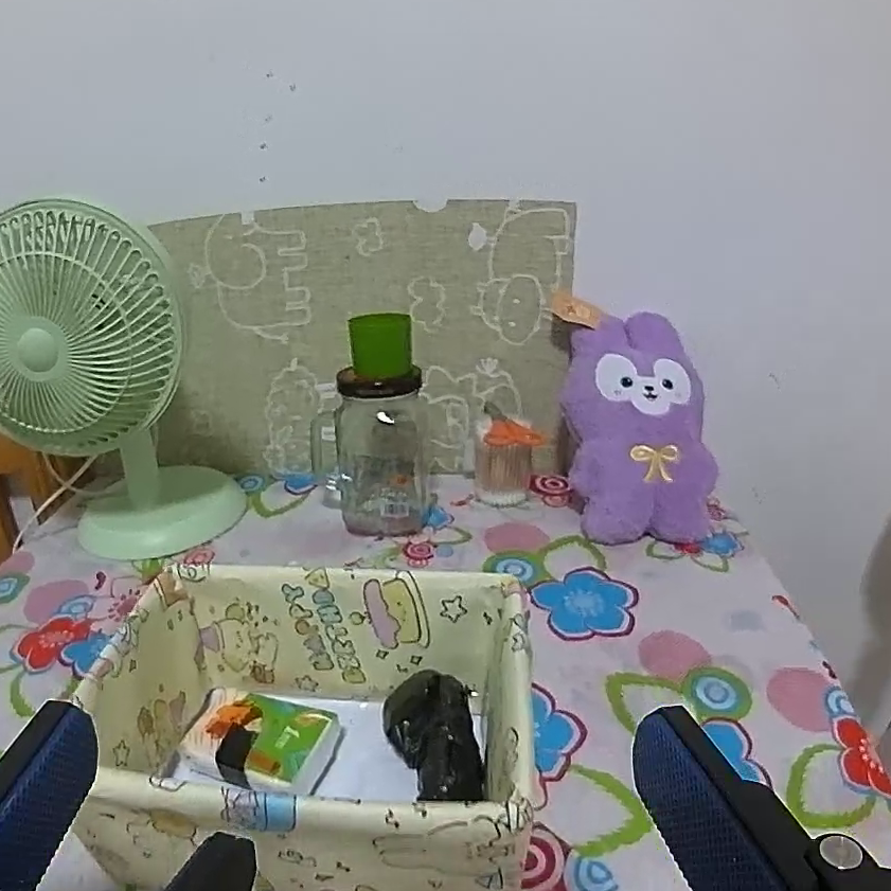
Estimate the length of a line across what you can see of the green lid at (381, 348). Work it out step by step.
True size ~ 5.4 cm
Opposite edges: (378, 313), (384, 379)
Size in the image = sqrt((384 - 378)**2 + (379 - 313)**2) = 66 px
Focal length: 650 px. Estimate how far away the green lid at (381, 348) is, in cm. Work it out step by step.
Distance from the camera = focal length * true size / size in the image = 650 * 5.4 / 66 = 53.2 cm
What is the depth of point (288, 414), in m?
0.69
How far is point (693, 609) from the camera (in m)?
0.44
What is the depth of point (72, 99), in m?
0.54
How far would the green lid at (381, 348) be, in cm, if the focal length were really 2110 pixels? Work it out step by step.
Distance from the camera = focal length * true size / size in the image = 2110 * 5.4 / 66 = 172.6 cm
